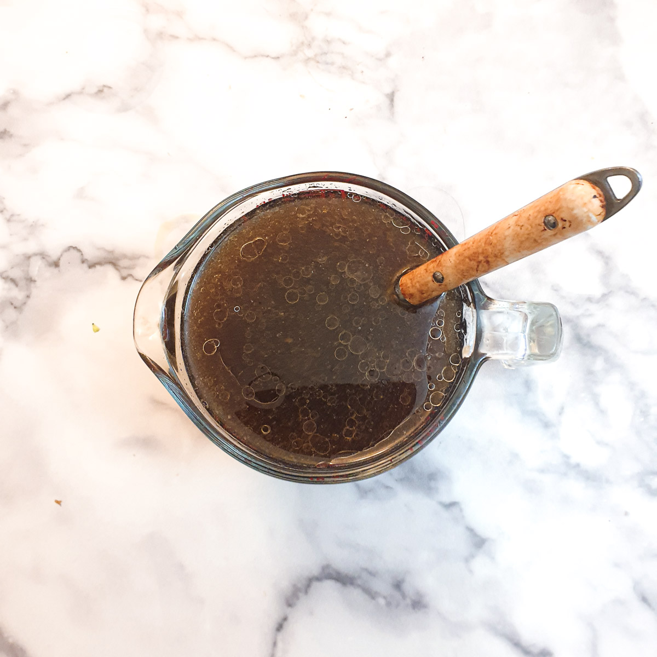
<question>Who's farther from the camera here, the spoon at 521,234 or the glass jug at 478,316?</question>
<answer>The glass jug is deeper.</answer>
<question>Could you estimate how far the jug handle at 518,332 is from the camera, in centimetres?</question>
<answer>Maybe 34.3 centimetres.</answer>
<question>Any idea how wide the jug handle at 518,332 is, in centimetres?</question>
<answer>Just about 2.9 centimetres.</answer>
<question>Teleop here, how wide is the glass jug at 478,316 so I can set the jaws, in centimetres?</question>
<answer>Around 13.5 centimetres, I'd say.</answer>
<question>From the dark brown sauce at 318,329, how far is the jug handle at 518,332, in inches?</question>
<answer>Just about 3.4 inches.</answer>
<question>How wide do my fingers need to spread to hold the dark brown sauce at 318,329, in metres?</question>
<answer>I'd put it at 0.118 metres.</answer>
